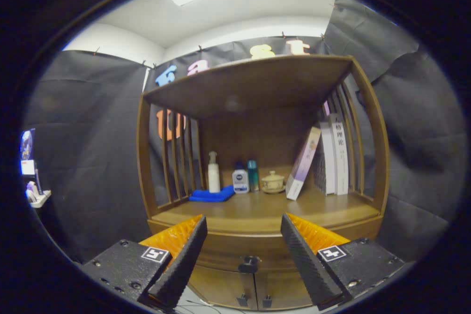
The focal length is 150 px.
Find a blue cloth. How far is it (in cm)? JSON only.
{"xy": [201, 195], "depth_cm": 48.6}
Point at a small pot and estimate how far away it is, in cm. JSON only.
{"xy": [273, 180], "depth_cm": 49.6}
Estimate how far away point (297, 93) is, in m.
0.424
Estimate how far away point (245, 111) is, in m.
0.592
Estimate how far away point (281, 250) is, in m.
0.223
